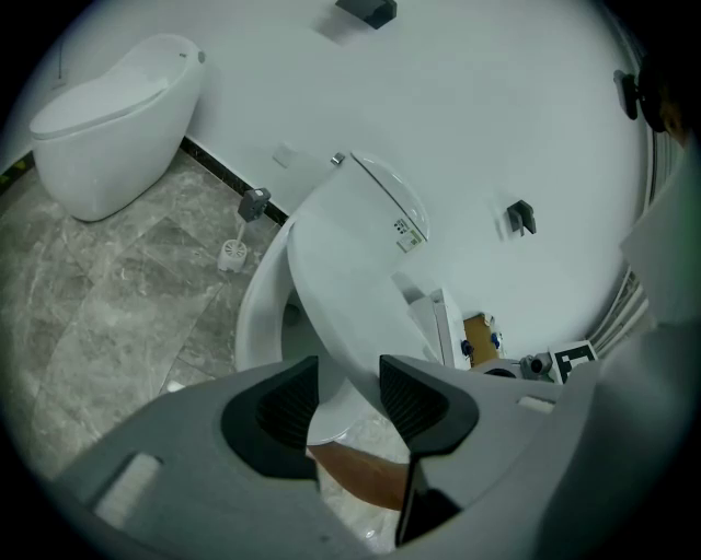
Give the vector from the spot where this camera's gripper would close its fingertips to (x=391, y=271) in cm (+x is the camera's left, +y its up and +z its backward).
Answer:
(-14.2, 7.5, -49.5)

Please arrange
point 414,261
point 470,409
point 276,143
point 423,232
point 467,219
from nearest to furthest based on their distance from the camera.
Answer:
point 470,409 < point 423,232 < point 276,143 < point 467,219 < point 414,261

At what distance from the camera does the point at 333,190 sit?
43.5 centimetres

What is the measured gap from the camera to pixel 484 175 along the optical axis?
57.7 centimetres

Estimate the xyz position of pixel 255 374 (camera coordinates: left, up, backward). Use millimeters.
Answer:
(44, -45, -64)

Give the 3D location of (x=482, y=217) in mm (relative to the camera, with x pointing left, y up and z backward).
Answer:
(-703, 325, -723)

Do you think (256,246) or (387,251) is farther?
(256,246)

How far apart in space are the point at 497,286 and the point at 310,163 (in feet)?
4.895

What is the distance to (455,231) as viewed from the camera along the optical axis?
81.3 cm

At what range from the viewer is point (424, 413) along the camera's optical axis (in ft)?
0.183

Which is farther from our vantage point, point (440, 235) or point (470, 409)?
point (440, 235)

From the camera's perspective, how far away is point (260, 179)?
0.742 meters

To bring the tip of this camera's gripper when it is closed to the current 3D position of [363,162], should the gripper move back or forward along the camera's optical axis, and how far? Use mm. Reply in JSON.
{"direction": "forward", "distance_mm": 282}

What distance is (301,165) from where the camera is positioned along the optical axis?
0.681 meters

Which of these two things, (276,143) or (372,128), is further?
(276,143)

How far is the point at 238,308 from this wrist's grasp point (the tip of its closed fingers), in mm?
661

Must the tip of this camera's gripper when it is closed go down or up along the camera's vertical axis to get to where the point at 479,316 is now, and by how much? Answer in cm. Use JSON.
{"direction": "down", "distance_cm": 30.8}

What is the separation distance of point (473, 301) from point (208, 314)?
1.693 m

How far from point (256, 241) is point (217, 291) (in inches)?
13.29

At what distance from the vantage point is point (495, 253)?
2.802 feet

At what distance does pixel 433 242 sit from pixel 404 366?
3.140 ft

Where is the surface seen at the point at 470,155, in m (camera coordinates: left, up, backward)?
(-0.525, 0.539, -0.537)

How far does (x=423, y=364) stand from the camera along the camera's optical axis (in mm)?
75

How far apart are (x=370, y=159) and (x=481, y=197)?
25.80 inches

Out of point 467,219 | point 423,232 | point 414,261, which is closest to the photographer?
point 423,232

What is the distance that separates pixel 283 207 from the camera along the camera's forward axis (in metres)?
0.848

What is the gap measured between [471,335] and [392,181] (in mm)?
1501
